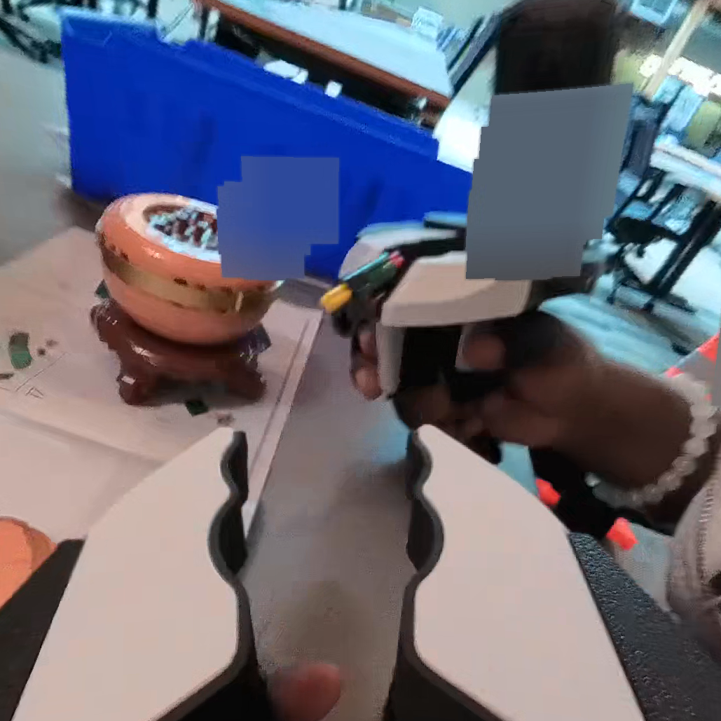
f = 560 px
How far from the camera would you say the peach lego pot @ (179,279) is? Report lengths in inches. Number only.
9.2

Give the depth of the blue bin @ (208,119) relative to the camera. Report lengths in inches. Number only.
15.6

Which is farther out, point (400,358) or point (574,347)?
point (574,347)

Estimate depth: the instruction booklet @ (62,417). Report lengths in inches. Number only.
9.1

